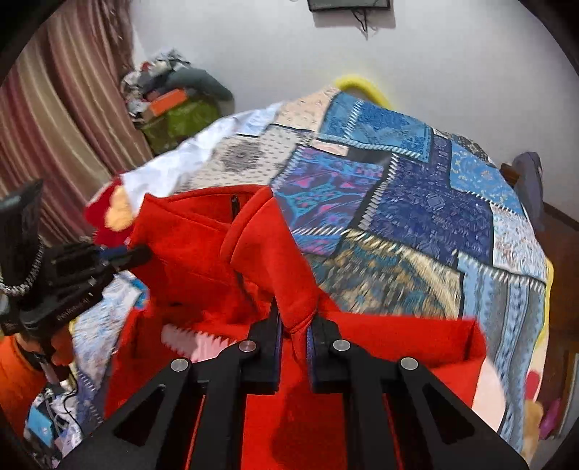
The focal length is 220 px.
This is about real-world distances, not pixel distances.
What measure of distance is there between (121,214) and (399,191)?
63.5cm

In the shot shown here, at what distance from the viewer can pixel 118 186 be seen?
484 millimetres

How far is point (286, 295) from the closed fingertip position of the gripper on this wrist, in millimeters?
37

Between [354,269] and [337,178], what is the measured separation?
24.6cm

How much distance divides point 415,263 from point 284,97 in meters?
1.373

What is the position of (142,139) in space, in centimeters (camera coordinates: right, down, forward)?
(-113.6, -79.9, 126.5)

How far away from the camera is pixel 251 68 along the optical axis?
106.6cm

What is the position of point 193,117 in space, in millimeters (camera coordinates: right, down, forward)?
(-664, -860, 1223)

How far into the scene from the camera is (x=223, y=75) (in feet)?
3.788

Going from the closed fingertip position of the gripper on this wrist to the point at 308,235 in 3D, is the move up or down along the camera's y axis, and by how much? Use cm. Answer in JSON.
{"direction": "up", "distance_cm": 4.8}

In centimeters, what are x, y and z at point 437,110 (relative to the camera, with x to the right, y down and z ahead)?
(77.6, -71.7, 83.6)

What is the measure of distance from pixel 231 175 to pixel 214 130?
0.999 ft

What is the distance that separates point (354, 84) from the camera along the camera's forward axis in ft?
3.061

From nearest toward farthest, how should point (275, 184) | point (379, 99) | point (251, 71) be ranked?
point (275, 184), point (379, 99), point (251, 71)

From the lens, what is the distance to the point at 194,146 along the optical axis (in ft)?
1.934

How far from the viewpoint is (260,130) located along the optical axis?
0.501 metres

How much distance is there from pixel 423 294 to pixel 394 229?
97 millimetres

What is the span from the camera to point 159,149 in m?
1.337

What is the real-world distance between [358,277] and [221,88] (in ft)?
5.086

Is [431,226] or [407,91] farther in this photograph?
[407,91]

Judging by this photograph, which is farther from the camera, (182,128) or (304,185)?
(182,128)

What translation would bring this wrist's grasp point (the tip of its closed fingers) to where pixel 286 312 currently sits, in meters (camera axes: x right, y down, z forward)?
(-0.004, -0.007, -0.036)

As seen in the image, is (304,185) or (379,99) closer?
(304,185)

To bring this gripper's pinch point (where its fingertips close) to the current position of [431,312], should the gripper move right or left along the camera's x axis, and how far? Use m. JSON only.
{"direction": "right", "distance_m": 0.138}

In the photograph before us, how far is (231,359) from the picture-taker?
0.065 metres

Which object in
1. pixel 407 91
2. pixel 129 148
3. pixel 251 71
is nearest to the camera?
pixel 407 91

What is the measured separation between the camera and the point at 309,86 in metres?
1.070
